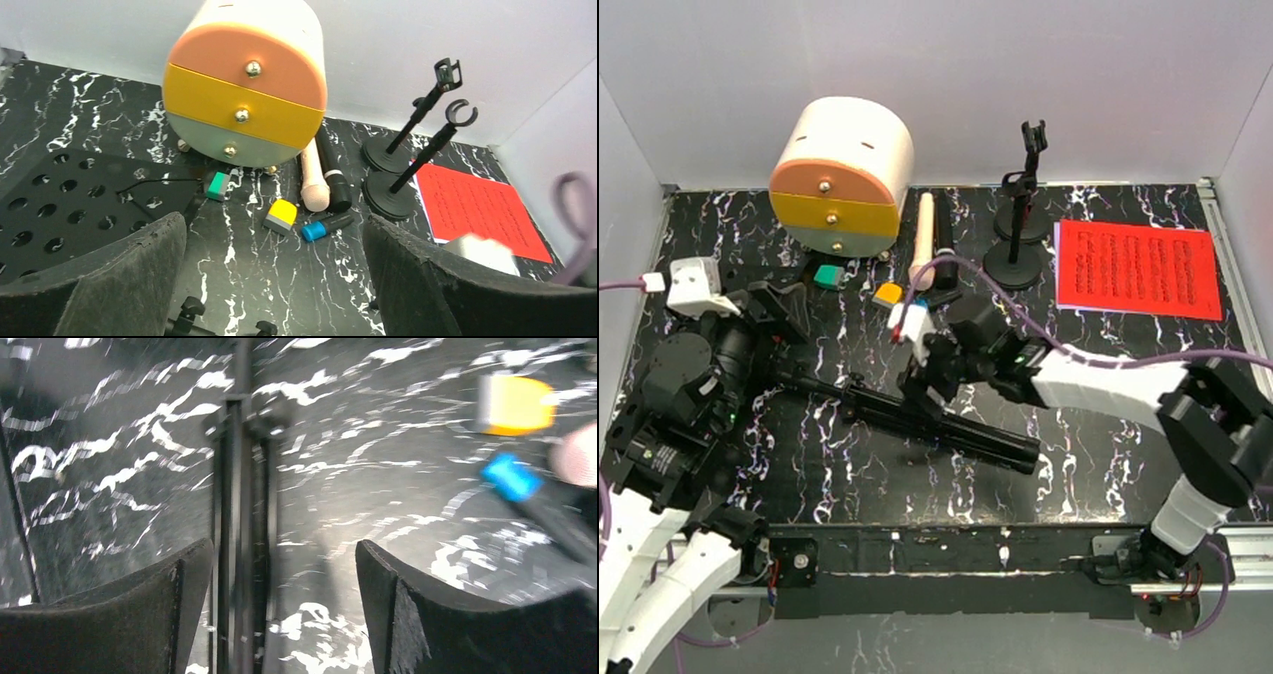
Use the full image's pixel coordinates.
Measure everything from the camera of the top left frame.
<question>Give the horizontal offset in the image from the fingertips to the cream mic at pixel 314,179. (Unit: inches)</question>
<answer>2.5 right</answer>
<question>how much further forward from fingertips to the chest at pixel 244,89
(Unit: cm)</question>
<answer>27.9</answer>
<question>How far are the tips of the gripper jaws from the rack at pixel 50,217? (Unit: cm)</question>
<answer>37.9</answer>
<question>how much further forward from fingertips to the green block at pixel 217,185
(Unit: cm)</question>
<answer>24.1</answer>
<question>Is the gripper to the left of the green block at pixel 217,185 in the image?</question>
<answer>No</answer>
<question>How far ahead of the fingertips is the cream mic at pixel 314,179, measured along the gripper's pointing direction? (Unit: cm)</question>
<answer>27.8</answer>
